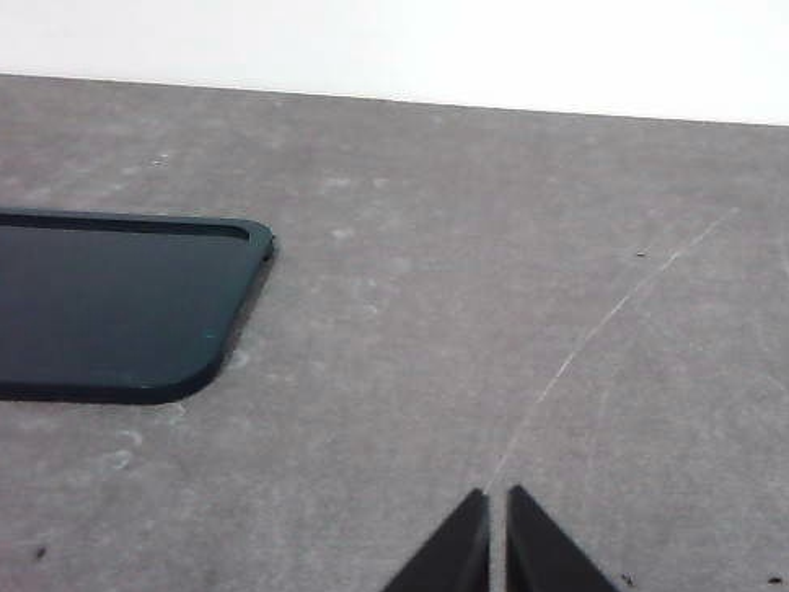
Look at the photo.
Quick check: fingertips to the black tray at pixel <92, 299>, along the approach axis, how far in cm?
24.2
lateral delta fingertips to the black tray at pixel <92, 299>
In cm, please.
left 19.8
